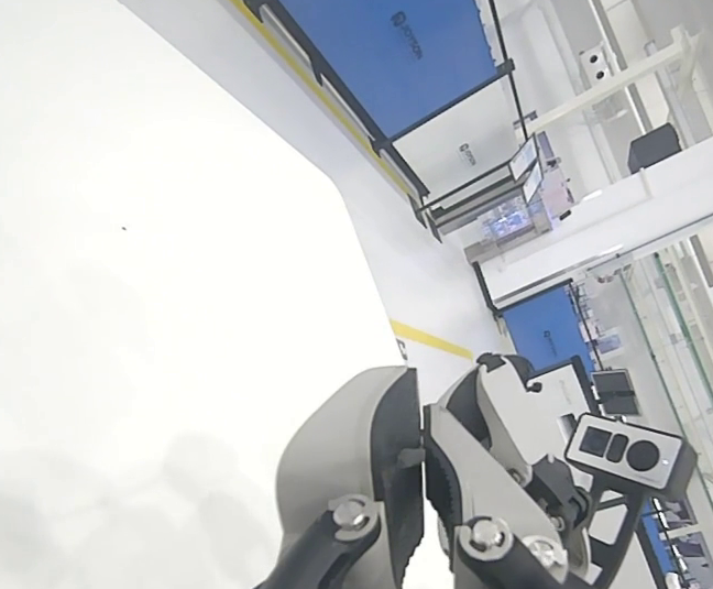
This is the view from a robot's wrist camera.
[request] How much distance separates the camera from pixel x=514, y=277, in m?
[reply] Its depth is about 3.698 meters.
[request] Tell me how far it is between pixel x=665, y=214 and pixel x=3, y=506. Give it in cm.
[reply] approx 342.0 centimeters
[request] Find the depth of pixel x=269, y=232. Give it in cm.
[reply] Close to 52.2 centimeters.
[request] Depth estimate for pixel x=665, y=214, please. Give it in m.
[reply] Looks like 2.941 meters.
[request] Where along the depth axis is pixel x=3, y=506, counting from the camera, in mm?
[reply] It's roughly 209 millimeters from the lens.
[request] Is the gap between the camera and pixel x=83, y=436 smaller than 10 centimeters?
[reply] nope
